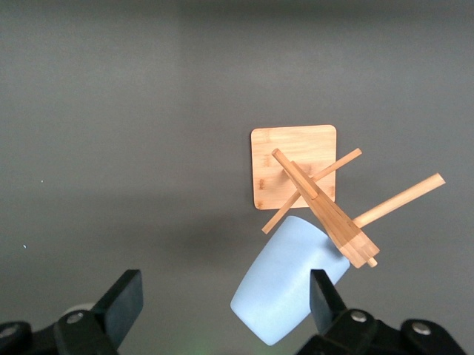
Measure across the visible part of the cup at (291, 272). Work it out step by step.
Real size: about 10.9 cm
Endpoints: (245, 325), (325, 235)
Apparent size = sqrt((325 - 245)^2 + (325 - 235)^2) = 120 px
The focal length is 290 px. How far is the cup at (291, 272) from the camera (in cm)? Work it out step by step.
Distance from the camera = focal length * real size / apparent size = 290 * 10.9 / 120 = 26.3 cm
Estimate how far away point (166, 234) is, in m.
0.60
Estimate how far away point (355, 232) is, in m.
0.24
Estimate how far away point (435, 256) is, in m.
0.62
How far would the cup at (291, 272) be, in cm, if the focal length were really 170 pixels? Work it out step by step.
Distance from the camera = focal length * real size / apparent size = 170 * 10.9 / 120 = 15.4 cm
